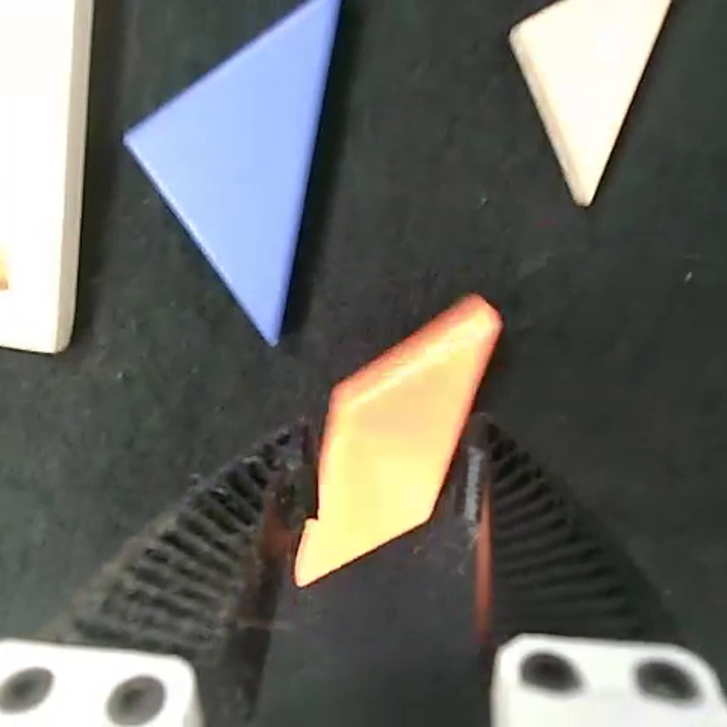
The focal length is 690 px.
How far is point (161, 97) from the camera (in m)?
0.134
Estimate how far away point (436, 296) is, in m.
0.146
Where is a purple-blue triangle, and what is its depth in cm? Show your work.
Pixel: (227, 150)
Endpoints: (127, 140), (307, 172)
Span in pixels = sqrt((307 - 127)**2 + (172 - 140)**2) = 183 px
Actual span ~ 3.3 cm
Depth = focal length * actual span / span in pixels = 690 * 3.3 / 183 = 12.4 cm
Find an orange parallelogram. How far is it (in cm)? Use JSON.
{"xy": [399, 412], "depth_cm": 13.6}
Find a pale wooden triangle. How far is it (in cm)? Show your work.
Pixel: (583, 52)
Endpoints: (518, 60), (629, 104)
Span in pixels = sqrt((629 - 518)**2 + (104 - 60)**2) = 119 px
Actual span ~ 2.2 cm
Depth = focal length * actual span / span in pixels = 690 * 2.2 / 119 = 12.8 cm
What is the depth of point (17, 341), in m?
0.138
